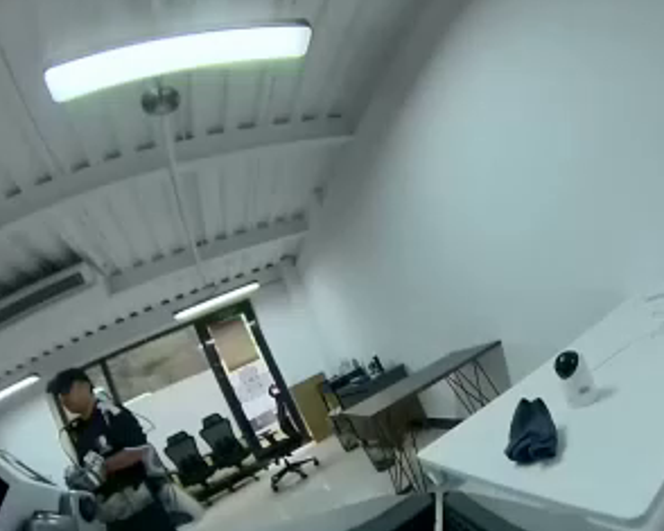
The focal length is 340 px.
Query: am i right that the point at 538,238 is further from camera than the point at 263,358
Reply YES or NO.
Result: NO
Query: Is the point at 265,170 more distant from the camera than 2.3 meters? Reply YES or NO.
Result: YES
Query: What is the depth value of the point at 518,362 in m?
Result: 1.71 meters
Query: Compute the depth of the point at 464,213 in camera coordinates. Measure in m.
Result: 1.83 meters
